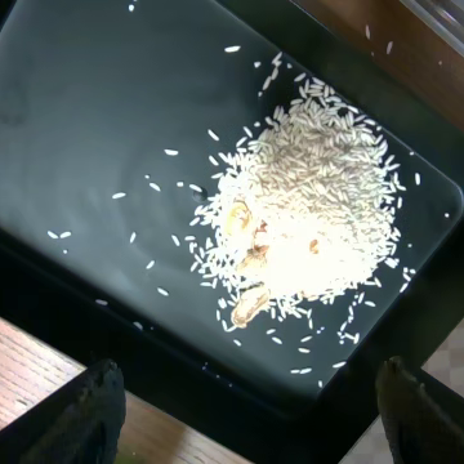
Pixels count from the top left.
Input: Is the pointing axis of your fingers within 2 in of the black tray located at x=284, y=424? Return a boolean.
Output: False
Input: How far to go forward till I'm level with the black tray located at x=284, y=424?
Output: About 4.0 in.
